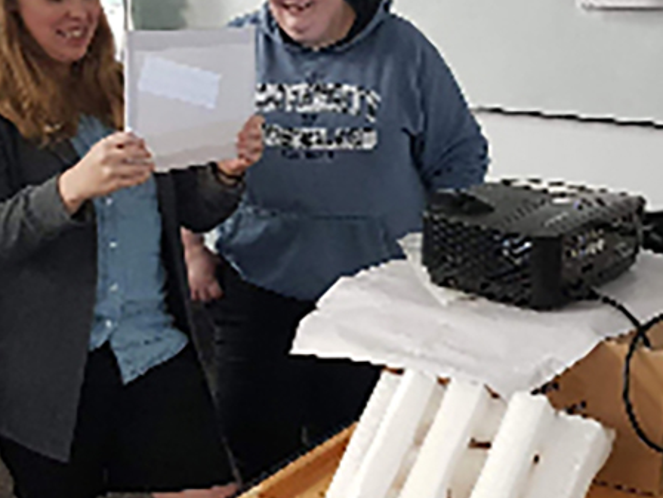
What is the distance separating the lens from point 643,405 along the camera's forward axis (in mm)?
1216

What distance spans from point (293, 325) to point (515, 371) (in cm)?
100

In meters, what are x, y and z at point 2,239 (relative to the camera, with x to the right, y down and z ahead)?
(-0.46, -0.01, 1.64)

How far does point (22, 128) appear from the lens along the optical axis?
1.71 m

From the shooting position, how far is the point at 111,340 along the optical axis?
1.78 metres

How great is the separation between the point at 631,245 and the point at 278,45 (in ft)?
3.18

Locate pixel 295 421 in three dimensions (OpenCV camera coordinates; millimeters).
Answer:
(-70, 336, 2190)

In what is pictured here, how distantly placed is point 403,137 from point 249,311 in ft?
1.42

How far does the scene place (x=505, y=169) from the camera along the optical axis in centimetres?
336

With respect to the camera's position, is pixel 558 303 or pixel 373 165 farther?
pixel 373 165

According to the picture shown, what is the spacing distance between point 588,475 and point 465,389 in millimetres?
155

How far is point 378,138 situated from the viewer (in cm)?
208

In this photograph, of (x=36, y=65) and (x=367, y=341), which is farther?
(x=36, y=65)

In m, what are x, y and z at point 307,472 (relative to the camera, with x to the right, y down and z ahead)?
(-0.03, 0.26, 1.29)

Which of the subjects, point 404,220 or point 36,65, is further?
point 404,220

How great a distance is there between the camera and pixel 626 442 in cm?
122

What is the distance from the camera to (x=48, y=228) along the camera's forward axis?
5.28 ft

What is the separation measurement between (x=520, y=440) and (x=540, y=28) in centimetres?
231

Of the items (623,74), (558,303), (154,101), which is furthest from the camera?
(623,74)

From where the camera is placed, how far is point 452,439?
1132 mm

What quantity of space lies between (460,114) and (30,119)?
2.67 feet

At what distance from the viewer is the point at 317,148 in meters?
2.07

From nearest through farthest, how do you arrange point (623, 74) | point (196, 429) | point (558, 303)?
point (558, 303)
point (196, 429)
point (623, 74)
